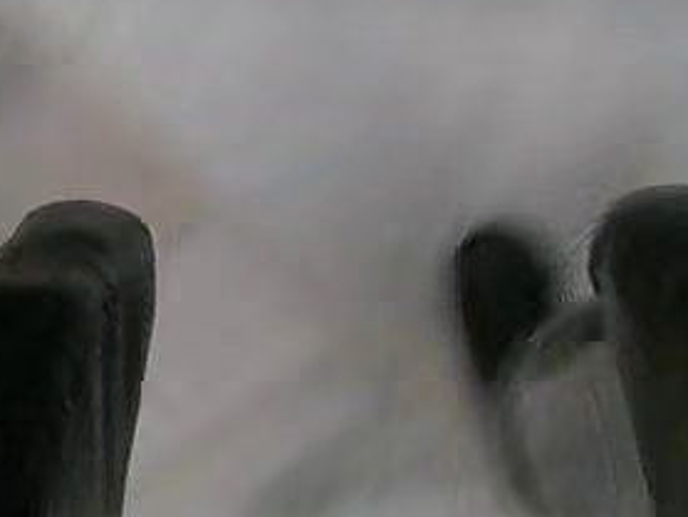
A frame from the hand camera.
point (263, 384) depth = 653 mm
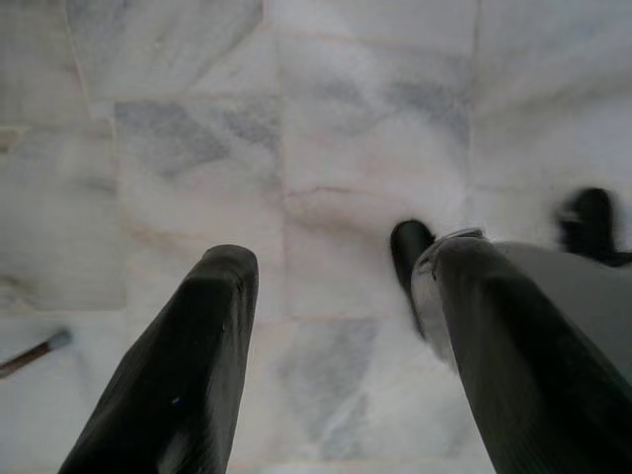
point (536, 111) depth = 583 mm
